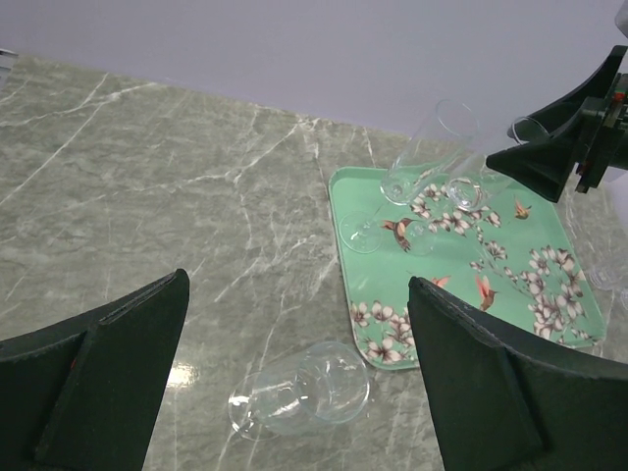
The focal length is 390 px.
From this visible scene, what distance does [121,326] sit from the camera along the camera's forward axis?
9.9 centimetres

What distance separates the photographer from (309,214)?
565mm

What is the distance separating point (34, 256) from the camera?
1.417ft

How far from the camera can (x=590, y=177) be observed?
0.336 m

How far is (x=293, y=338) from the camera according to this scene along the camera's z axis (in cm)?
47.9

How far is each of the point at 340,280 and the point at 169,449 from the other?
282mm

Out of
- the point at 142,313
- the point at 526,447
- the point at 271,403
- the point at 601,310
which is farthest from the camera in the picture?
the point at 601,310

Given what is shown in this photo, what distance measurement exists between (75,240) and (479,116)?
65.5 cm

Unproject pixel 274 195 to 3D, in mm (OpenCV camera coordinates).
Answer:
(-56, -62, 561)

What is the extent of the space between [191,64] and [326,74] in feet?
0.667

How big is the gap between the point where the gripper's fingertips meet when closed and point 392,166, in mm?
335

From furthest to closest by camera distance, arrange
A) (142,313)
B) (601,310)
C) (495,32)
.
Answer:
(601,310) → (495,32) → (142,313)

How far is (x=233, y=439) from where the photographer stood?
1.348ft

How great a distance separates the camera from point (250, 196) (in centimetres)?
54.9

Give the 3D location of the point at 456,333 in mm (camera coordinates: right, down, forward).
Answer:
(37, 25, 99)

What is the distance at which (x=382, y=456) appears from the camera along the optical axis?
44.7 cm

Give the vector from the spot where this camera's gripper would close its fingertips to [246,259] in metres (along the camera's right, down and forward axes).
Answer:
(-0.081, 0.011, 0.357)

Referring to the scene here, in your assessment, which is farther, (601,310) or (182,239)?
(601,310)

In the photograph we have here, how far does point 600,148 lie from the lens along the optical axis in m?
0.314

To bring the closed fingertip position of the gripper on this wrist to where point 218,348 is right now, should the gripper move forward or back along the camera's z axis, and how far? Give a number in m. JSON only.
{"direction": "forward", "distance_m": 0.297}

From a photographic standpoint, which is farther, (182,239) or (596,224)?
(596,224)

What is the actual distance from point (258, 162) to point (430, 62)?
0.300m

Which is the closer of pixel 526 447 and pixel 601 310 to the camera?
pixel 526 447

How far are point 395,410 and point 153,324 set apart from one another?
1.416 ft

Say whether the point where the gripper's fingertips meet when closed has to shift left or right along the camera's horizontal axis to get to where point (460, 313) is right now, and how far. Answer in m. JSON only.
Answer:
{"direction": "right", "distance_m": 0.046}

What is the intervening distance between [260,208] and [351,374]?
254 millimetres

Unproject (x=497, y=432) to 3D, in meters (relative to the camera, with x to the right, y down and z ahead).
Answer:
(0.038, 0.040, 0.078)
